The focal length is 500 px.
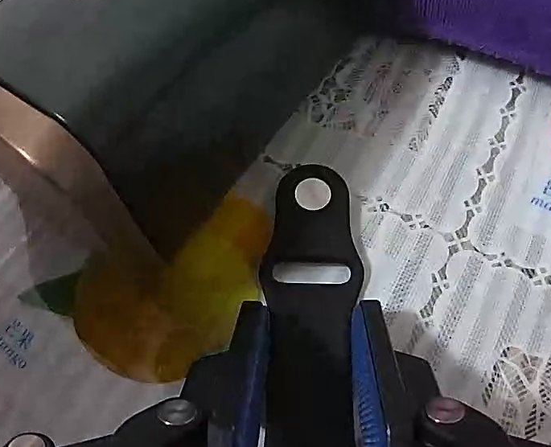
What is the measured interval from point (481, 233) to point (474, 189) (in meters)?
0.015

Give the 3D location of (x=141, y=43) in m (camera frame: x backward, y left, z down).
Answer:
(-0.099, 0.029, -0.038)

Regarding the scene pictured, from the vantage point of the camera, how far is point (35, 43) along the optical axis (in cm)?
10.4

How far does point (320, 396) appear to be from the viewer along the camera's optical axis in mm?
114

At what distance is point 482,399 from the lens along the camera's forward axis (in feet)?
0.368

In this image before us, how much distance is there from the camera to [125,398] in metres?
0.123

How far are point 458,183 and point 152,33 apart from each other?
0.099 metres

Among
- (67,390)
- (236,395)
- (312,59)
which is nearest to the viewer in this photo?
(236,395)

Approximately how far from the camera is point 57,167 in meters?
0.089

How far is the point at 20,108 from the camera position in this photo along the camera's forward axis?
9.3 centimetres

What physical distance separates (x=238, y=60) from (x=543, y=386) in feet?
0.377

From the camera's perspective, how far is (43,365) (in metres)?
0.129

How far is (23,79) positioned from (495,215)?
132mm

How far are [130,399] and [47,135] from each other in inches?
2.85

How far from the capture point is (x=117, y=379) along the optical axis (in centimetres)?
12.6

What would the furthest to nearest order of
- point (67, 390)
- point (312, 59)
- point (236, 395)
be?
point (312, 59), point (67, 390), point (236, 395)

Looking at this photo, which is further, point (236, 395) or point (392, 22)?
point (392, 22)

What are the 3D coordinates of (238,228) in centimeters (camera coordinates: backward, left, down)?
(-14.6, 1.1, 0.2)

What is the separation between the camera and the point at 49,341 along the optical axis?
0.133 metres

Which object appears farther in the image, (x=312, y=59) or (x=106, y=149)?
(x=312, y=59)

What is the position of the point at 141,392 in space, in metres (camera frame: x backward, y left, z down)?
(-0.123, 0.036, 0.045)

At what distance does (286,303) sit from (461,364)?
0.048 m

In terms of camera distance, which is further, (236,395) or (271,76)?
(271,76)
